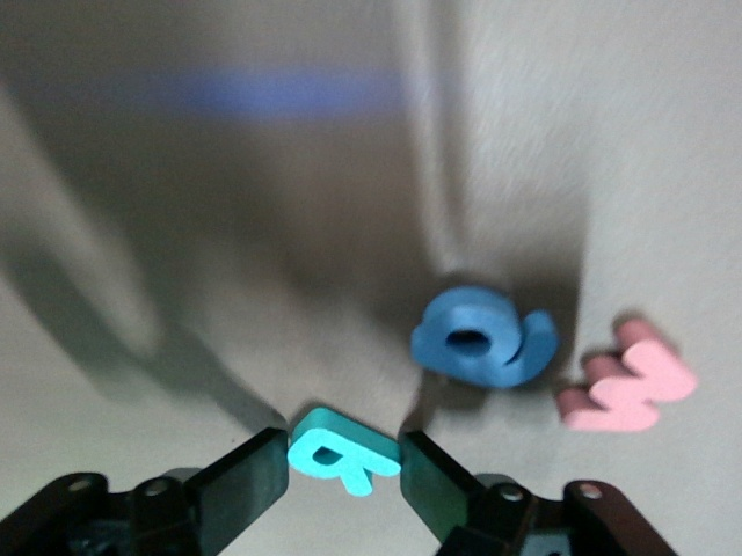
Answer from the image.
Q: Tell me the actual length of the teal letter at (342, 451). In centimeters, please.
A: 3.5 centimeters
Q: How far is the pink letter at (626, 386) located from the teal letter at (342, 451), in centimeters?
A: 8.2 centimeters
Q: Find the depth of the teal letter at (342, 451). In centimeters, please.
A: 13.7 centimeters
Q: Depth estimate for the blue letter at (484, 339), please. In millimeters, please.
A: 113 millimeters
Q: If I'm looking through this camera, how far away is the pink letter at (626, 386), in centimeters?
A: 11.4 centimeters
